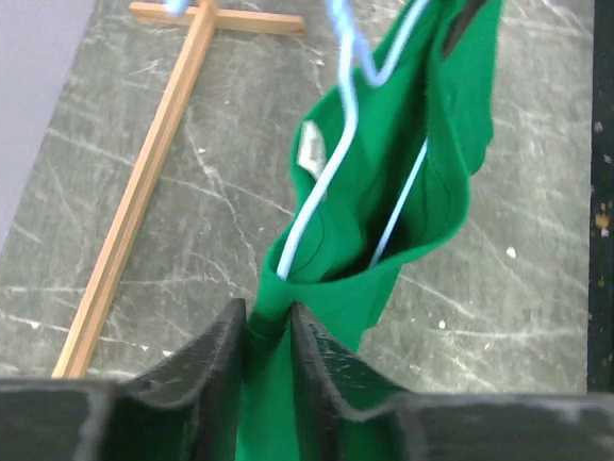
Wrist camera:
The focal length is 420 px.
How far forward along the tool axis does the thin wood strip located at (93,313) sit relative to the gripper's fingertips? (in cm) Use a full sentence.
In the gripper's forward direction, the gap from the tips to the thin wood strip located at (93,313) measures 17.9 cm.
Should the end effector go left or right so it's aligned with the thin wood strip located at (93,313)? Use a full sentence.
The side of the gripper that the thin wood strip located at (93,313) is on is the left.
